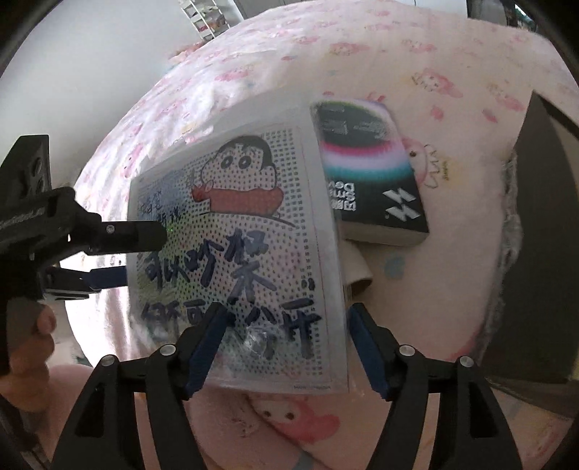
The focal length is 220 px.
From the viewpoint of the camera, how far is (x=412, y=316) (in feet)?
0.445

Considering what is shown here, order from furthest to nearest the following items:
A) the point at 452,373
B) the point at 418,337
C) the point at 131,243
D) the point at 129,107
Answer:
1. the point at 129,107
2. the point at 418,337
3. the point at 131,243
4. the point at 452,373

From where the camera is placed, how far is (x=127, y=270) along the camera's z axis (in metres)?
0.155

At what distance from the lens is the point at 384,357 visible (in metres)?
0.069

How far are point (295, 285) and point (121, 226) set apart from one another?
10.1 centimetres

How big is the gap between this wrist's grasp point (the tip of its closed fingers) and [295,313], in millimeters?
25

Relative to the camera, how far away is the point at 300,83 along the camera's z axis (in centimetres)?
27.7

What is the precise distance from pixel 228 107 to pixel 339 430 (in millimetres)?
415

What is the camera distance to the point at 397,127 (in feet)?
0.639

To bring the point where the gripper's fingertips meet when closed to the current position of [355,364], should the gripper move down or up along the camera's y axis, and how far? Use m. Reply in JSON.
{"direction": "down", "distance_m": 0.046}

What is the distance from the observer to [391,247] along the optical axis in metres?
0.157

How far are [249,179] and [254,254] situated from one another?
0.136 feet

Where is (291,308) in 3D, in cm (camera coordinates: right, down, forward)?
(0.3, 3.0, 10.6)

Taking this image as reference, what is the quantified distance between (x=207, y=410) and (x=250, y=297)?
0.129 m

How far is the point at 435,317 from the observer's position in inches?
5.09

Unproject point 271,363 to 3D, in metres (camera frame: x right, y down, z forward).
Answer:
(-0.008, 0.061, 0.107)

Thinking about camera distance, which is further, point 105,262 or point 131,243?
point 105,262

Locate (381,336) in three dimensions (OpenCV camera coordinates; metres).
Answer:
(0.039, 0.036, 0.081)

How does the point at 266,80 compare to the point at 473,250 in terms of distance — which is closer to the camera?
the point at 473,250

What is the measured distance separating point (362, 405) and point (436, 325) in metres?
0.079

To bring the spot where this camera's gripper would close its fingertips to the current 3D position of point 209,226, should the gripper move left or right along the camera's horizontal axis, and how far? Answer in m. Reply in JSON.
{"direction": "left", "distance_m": 0.045}

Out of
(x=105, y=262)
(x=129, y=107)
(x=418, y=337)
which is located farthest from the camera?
(x=129, y=107)

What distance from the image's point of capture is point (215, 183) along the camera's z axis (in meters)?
0.126

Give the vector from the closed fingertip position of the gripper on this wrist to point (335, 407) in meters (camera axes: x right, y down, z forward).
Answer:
(0.035, 0.081, 0.002)

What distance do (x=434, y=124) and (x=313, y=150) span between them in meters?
0.192

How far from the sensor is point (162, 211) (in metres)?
0.140

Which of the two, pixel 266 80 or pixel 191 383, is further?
pixel 266 80
